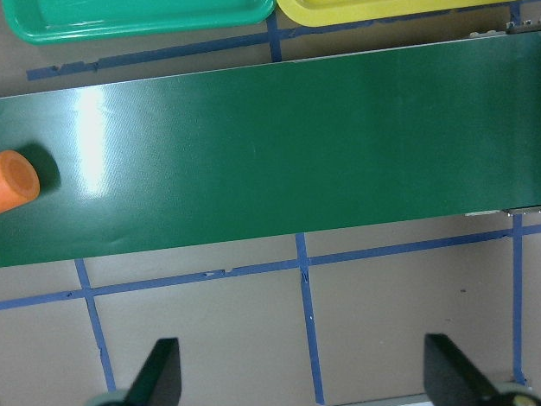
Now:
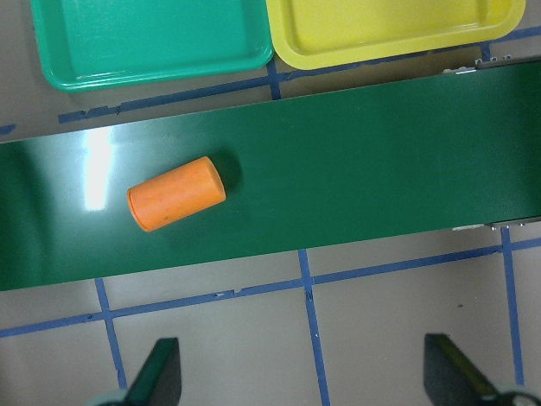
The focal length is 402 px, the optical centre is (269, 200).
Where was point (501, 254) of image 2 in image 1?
[511, 238]
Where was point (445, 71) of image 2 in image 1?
[472, 34]
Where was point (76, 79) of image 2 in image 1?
[45, 28]
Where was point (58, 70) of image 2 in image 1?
[24, 17]
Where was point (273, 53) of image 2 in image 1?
[275, 6]
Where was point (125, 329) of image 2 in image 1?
[108, 308]
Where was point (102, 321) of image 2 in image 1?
[82, 299]
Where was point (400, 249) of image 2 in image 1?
[405, 230]
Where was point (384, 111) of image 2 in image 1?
[400, 79]
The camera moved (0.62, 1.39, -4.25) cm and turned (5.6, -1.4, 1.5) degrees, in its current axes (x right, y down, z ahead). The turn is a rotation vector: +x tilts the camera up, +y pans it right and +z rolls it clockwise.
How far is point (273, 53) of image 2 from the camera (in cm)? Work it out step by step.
In image 1: (275, 6)
Lens distortion: small
With the camera's turn undone = (275, 6) rotated by (-5.6, 1.4, -1.5) degrees = (280, 52)
Disparity in x = 280 - 273 = 7 px, too small to triangulate
Depth ≈ 42.4 cm
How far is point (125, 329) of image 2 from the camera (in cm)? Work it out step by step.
In image 1: (108, 308)
Lens distortion: small
With the camera's turn undone = (108, 308) rotated by (-5.6, 1.4, -1.5) degrees = (118, 354)
Disparity in y = 354 - 329 = 25 px
Pixels from centre = 354 - 200 = 154 px
Depth = (focal length * move down - pixels from centre * move ahead) / disparity = (402 * 1.39 - 154 * (-4.25)) / 25 = (558.78 - (-654.5)) / 25 = 1213.28 / 25 = 48.5 cm
